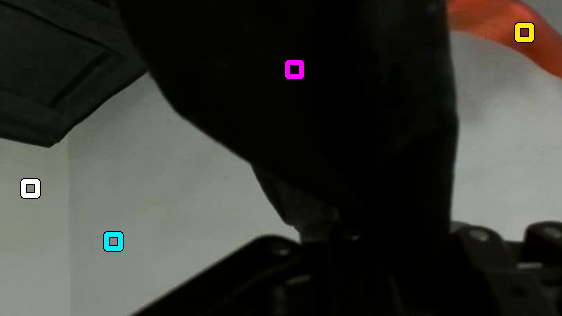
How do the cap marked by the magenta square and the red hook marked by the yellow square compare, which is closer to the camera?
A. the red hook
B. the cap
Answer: B
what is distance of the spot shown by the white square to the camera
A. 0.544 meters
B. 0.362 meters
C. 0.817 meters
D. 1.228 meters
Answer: D
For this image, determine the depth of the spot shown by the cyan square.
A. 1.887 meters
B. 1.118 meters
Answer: B
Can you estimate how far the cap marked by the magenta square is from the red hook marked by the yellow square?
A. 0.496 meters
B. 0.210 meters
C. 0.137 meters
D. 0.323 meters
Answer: C
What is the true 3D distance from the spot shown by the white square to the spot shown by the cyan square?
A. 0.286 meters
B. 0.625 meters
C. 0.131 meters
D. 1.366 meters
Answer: A
